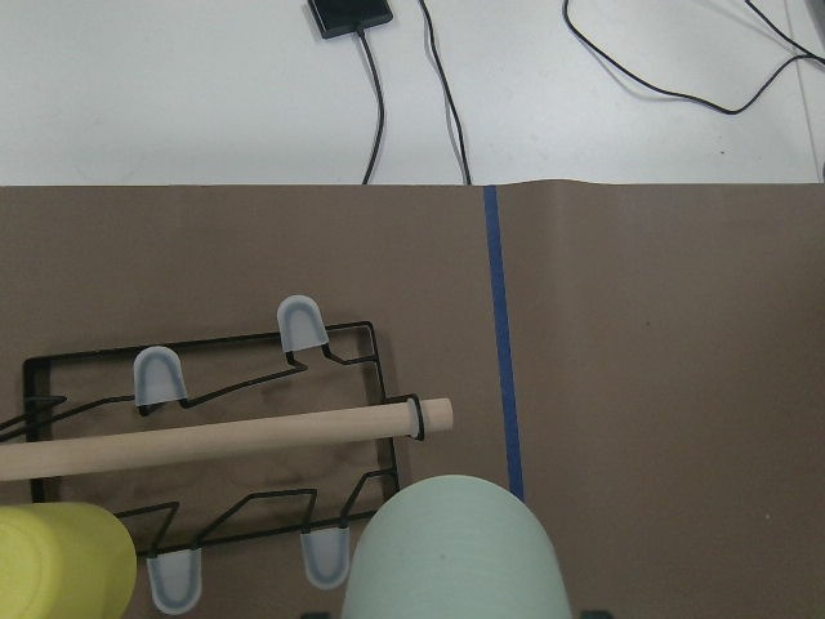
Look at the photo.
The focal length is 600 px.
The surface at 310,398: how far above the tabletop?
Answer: 0.0 centimetres
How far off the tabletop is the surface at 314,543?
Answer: 15.7 centimetres
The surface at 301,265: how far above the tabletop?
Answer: 0.0 centimetres
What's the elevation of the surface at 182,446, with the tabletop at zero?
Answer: 18.2 centimetres
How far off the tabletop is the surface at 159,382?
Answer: 15.8 centimetres
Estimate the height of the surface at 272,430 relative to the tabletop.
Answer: 18.0 centimetres
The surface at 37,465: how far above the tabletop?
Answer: 18.1 centimetres
